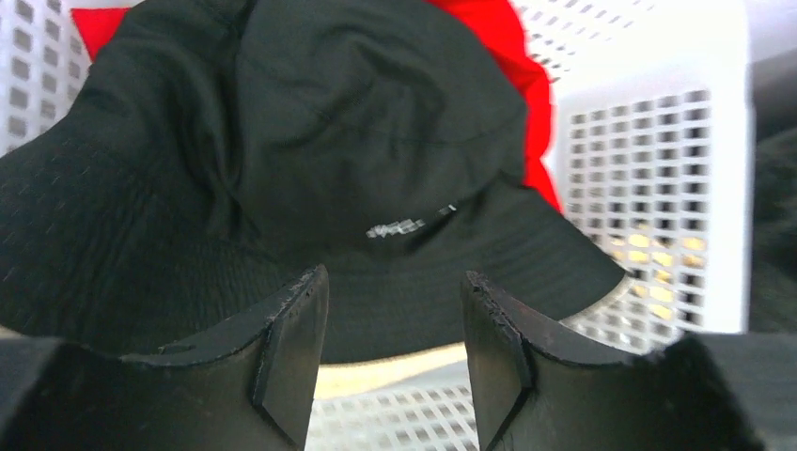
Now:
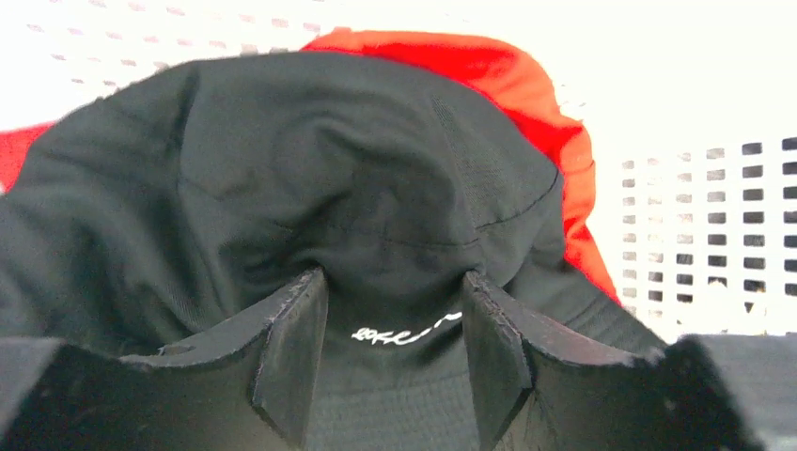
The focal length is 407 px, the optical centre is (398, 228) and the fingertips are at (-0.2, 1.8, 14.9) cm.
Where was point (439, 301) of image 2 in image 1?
[431, 196]
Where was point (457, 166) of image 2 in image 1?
[451, 85]
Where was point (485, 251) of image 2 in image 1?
[468, 155]
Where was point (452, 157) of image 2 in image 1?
[447, 77]
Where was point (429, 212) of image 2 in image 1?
[427, 119]
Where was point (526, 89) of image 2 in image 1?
[503, 31]
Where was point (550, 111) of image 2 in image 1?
[520, 53]
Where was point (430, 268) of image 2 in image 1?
[425, 165]
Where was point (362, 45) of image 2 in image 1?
out of view
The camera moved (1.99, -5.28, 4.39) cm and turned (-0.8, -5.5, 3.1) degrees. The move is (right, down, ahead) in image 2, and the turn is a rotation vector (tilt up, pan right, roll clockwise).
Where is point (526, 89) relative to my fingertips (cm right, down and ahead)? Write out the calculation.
Match in image 1: (503, 31)
Lens distortion: small
Without the rotation = (503, 31) rotated by (0.8, 5.5, -3.1) degrees = (535, 11)
Disparity in y = 11 − 89 = -78 px
Pixels from centre = 11 − 228 = -217 px
Depth = (focal length × move down − pixels from centre × move ahead) ÷ disparity = (407 × (-5.28) − (-217) × 4.39) ÷ (-78) = (-2148.96 − (-952.63)) ÷ (-78) = -1196.33 ÷ (-78) = 15.3 cm
Right of the camera = (x − centre x) × depth ÷ focal length = (526 − 398) × 15.3 ÷ 407 = 4.8 cm
Down from the camera = (y − centre y) × depth ÷ focal length = (89 − 228) × 15.3 ÷ 407 = -5.2 cm
Offset = (right, down, depth) − fingertips = (4.8, -5.2, 15.3) − (-0.2, 1.8, 14.9) = (5.0, -7.0, 0.4) cm
Would closing now pinch that exact spot? no
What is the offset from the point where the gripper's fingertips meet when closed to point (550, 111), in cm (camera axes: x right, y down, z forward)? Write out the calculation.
Match in image 1: (520, 53)
Lens distortion: small
Without the rotation = (520, 53) rotated by (0.8, 5.5, -3.1) degrees = (555, 33)
Disparity in y = 33 − 111 = -78 px
Pixels from centre = 33 − 228 = -195 px
Depth = (focal length × move down − pixels from centre × move ahead) ÷ disparity = (407 × (-5.28) − (-195) × 4.39) ÷ (-78) = (-2148.96 − (-856.05)) ÷ (-78) = -1292.91 ÷ (-78) = 16.6 cm
Right of the camera = (x − centre x) × depth ÷ focal length = (550 − 398) × 16.6 ÷ 407 = 6.2 cm
Down from the camera = (y − centre y) × depth ÷ focal length = (111 − 228) × 16.6 ÷ 407 = -4.8 cm
Offset = (right, down, depth) − fingertips = (6.2, -4.8, 16.6) − (-0.2, 1.8, 14.9) = (6.4, -6.6, 1.7) cm
Would closing now pinch that exact spot? no
